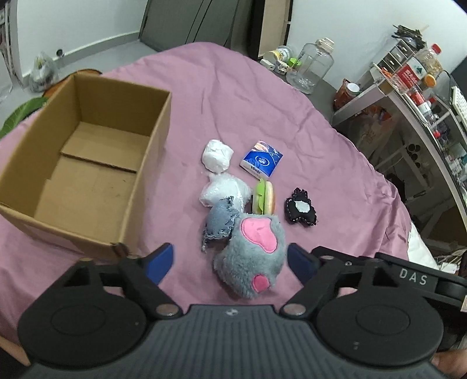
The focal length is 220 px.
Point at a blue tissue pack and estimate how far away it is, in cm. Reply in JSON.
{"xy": [260, 162], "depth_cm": 34.7}
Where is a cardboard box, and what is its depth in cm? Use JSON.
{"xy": [75, 175], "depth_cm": 23.4}
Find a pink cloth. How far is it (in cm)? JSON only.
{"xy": [226, 98], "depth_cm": 41.8}
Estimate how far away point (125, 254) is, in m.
0.164
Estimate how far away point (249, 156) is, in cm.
34.9
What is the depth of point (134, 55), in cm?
109.5
